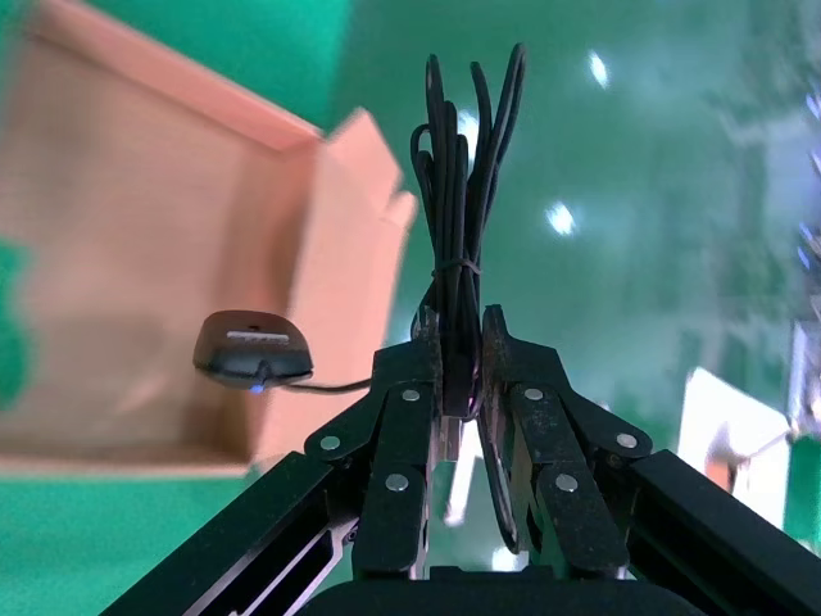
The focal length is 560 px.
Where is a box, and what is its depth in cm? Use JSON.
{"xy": [172, 205], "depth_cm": 36.2}
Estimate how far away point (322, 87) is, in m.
0.448
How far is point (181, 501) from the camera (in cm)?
36.5
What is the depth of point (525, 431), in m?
0.099
